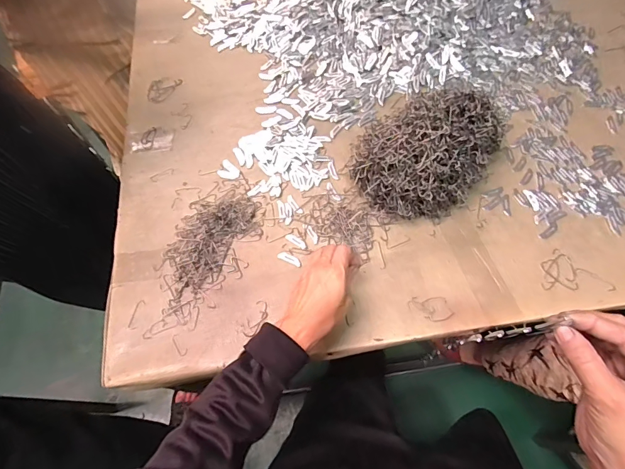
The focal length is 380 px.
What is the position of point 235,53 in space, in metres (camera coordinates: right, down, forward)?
(-0.152, -0.358, 0.749)

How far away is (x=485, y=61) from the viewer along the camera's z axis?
2.260ft

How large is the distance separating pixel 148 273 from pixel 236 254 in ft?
0.42

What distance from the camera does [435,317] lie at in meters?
0.50

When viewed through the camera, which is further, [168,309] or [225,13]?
[225,13]

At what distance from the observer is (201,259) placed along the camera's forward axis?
0.55 metres

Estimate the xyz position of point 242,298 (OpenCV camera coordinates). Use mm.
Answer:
(-97, 89, 526)

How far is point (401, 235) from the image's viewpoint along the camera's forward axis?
55.4 centimetres

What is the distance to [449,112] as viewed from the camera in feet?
1.64

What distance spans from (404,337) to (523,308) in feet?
0.53

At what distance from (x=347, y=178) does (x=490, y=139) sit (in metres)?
0.21

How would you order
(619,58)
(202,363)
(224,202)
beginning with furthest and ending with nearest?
(619,58) > (224,202) > (202,363)

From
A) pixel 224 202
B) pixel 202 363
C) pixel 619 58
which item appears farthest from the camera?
pixel 619 58

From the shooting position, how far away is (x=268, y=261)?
0.55 metres

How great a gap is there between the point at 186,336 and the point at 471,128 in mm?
476

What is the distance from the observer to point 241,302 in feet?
1.72

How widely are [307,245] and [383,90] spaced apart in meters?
0.33

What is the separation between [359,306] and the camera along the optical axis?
512 millimetres

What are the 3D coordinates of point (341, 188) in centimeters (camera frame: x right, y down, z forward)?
(4.5, -7.1, 59.4)

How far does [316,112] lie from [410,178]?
0.25 m

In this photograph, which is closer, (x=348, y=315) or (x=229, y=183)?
(x=348, y=315)

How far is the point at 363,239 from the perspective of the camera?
55.1 centimetres

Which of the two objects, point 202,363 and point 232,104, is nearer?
point 202,363
